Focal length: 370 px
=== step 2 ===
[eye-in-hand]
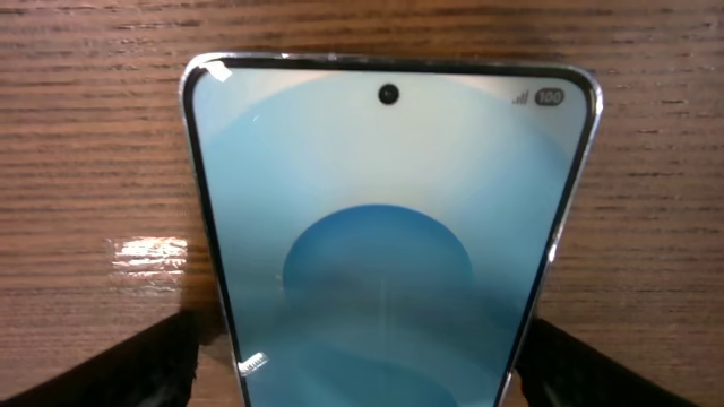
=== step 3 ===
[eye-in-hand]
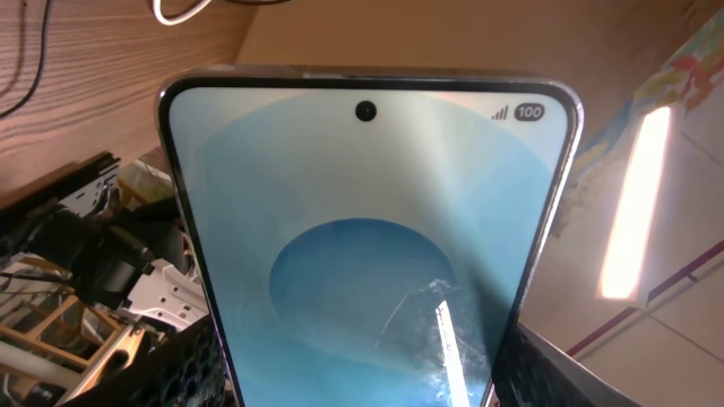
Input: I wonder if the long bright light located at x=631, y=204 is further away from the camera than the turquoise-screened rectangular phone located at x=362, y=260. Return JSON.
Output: {"result": true}
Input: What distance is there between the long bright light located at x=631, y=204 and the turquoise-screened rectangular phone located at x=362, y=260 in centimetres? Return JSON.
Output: {"result_cm": 243.7}
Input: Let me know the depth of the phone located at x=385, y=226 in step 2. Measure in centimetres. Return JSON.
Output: {"result_cm": 7.3}
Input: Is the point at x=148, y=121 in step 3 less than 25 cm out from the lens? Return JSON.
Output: {"result": false}
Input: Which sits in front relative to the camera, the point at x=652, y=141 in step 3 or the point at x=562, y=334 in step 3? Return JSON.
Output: {"result": "point at x=652, y=141 in step 3"}
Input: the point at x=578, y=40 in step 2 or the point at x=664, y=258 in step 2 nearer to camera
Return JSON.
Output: {"result": "point at x=578, y=40 in step 2"}
